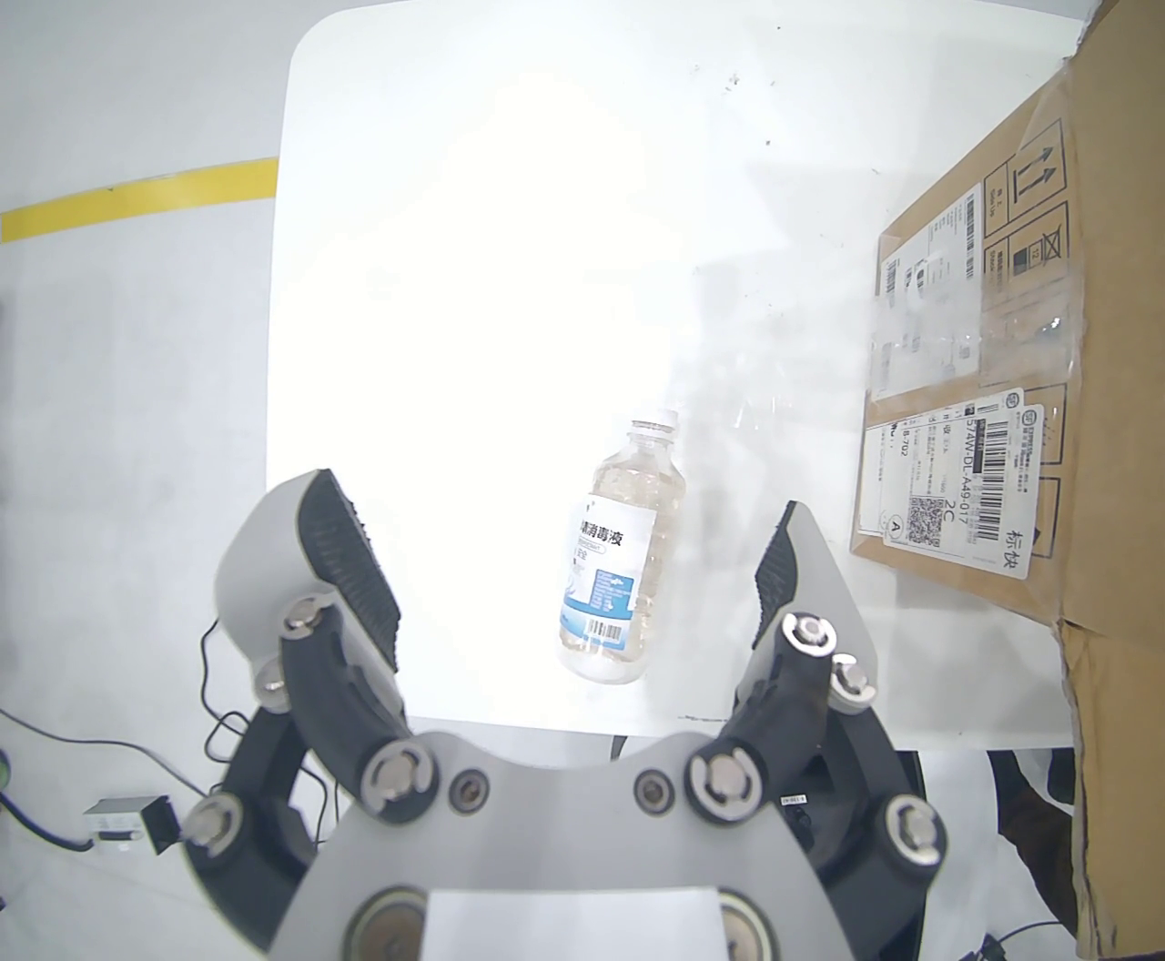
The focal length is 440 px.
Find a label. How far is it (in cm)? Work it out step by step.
Position in the image: (608, 561)
Edge pixels: (590, 643), (622, 503)
Apparent span = sqrt((622 - 590)^2 + (643 - 503)^2) = 144 px
Real span ≈ 8.9 cm
Distance from the camera = focal length * real span / apparent span = 440 * 8.9 / 144 = 27.2 cm
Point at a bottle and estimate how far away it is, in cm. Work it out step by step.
Position in the image: (637, 491)
Edge pixels: (593, 679), (653, 411)
Apparent span = sqrt((653 - 593)^2 + (679 - 411)^2) = 275 px
Real span ≈ 17.8 cm
Distance from the camera = focal length * real span / apparent span = 440 * 17.8 / 275 = 28.5 cm
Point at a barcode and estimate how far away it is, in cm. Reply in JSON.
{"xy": [988, 519], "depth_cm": 19.0}
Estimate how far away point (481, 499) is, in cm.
34.7
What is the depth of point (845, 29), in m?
0.305
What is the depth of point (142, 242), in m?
1.028
